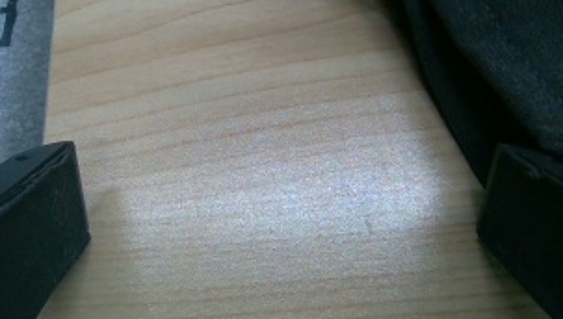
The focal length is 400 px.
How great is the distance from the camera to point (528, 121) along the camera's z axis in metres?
0.084

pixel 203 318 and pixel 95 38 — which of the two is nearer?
pixel 203 318

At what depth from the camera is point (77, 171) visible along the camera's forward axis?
0.260 ft

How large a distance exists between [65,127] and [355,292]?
3.39 inches

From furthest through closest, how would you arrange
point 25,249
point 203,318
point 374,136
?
point 374,136 → point 203,318 → point 25,249

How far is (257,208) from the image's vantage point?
10.1 centimetres

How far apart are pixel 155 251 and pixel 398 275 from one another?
5.8 centimetres

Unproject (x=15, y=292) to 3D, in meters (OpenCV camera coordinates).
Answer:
(-0.043, 0.021, 0.062)

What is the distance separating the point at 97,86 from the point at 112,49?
13 millimetres

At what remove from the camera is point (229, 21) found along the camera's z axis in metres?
0.122

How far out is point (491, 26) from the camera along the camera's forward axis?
0.364 feet

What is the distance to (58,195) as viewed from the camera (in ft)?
0.238

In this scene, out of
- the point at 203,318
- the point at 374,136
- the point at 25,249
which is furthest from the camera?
the point at 374,136

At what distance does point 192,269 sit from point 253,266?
14mm

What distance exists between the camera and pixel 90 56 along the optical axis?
11.5 cm

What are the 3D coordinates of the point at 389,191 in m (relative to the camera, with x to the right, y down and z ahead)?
(0.027, 0.008, 0.104)

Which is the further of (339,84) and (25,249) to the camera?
(339,84)

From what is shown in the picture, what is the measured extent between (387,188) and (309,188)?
20 millimetres

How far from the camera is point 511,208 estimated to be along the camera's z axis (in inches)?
3.05

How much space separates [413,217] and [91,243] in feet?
0.260

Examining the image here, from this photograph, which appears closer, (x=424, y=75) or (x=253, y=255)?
(x=253, y=255)

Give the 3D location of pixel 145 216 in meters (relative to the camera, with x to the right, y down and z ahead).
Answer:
(-0.034, 0.014, 0.098)

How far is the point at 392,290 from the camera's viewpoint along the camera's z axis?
95 millimetres
